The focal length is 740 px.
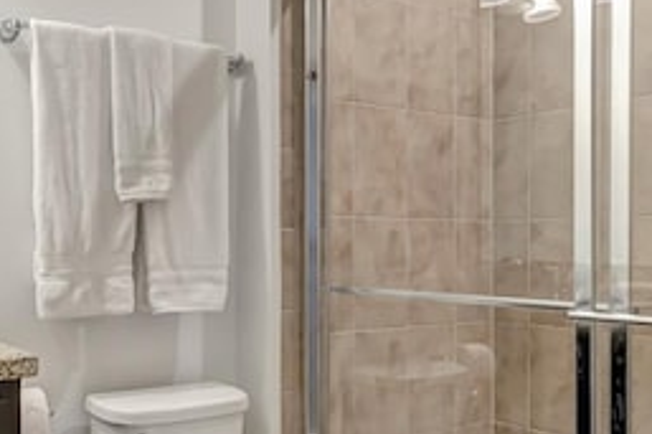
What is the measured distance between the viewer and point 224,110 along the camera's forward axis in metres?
1.92

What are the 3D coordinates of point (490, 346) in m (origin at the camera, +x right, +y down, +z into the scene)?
(0.40, 0.33, 2.03)

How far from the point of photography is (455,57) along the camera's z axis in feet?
6.63

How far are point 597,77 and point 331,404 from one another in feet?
3.28

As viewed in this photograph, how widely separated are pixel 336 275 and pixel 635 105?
785 mm

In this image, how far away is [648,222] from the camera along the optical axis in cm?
160

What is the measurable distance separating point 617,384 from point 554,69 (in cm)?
68

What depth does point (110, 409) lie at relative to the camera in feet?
5.30

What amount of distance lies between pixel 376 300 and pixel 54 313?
0.83 meters

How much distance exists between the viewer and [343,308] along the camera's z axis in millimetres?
2016

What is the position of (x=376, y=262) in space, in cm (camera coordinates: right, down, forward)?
(11, 12, 201)

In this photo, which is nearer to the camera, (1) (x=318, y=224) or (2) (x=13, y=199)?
(2) (x=13, y=199)

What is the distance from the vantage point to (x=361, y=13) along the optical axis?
2.03m

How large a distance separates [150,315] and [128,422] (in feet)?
1.13

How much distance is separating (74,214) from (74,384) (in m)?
0.43

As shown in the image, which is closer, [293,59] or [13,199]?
[13,199]

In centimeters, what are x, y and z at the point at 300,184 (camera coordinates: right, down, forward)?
(-8, -9, 203)

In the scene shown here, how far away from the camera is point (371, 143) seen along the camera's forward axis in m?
2.04

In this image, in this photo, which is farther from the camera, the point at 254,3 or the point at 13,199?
the point at 254,3

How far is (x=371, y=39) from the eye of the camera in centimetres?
204

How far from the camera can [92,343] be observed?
176 cm
